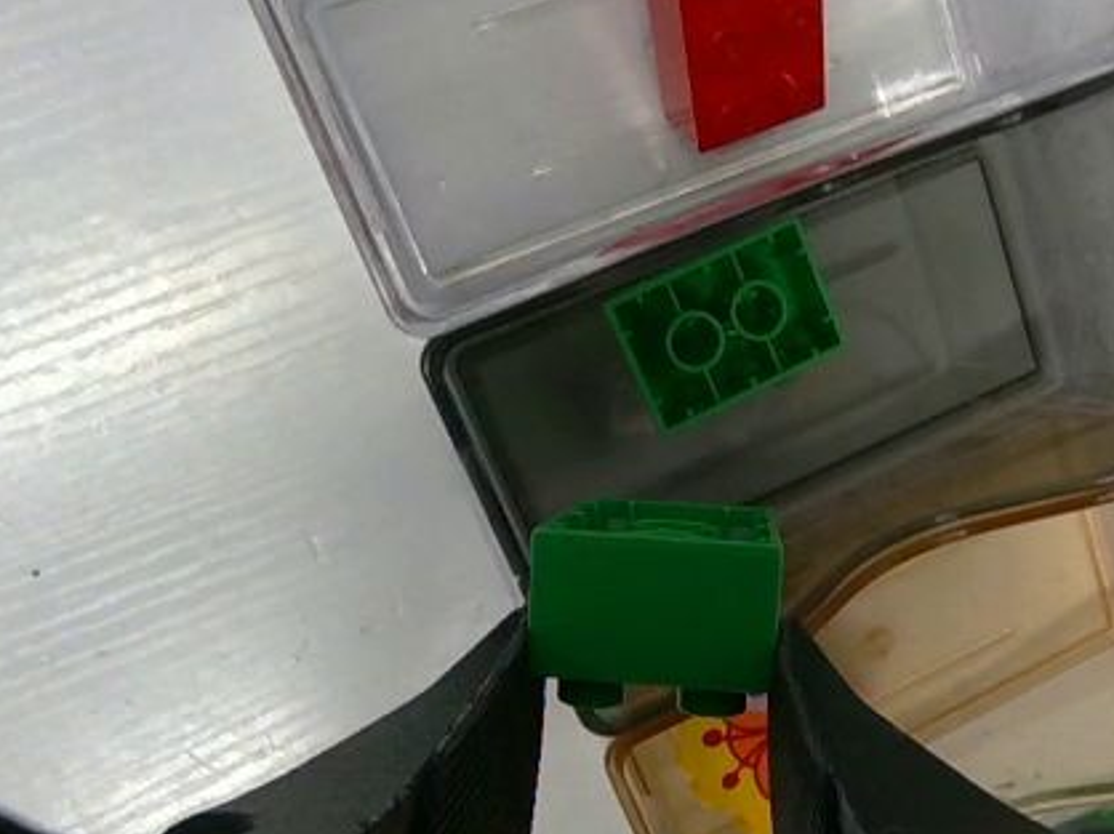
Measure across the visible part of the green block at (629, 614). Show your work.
True span ≈ 3.2 cm
Endpoints: (529, 614), (779, 614)
Apparent span = 779 - 529 = 250 px
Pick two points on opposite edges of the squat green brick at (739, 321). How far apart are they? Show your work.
True span ≈ 4.7 cm
Endpoints: (631, 369), (821, 285)
Apparent span = √((821 - 631)² + (369 - 285)²) = 208 px
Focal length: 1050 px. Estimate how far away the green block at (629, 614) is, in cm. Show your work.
Depth = focal length × true span / apparent span = 1050 × 3.2 / 250 = 13.4 cm
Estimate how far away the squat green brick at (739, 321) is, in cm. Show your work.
Depth = focal length × true span / apparent span = 1050 × 4.7 / 208 = 23.7 cm
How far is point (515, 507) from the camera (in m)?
0.247
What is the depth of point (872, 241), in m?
0.260
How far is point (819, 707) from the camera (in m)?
0.106
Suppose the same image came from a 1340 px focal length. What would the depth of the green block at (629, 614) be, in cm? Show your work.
Depth = focal length × true span / apparent span = 1340 × 3.2 / 250 = 17.2 cm
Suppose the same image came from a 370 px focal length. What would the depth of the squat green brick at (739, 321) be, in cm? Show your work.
Depth = focal length × true span / apparent span = 370 × 4.7 / 208 = 8.4 cm
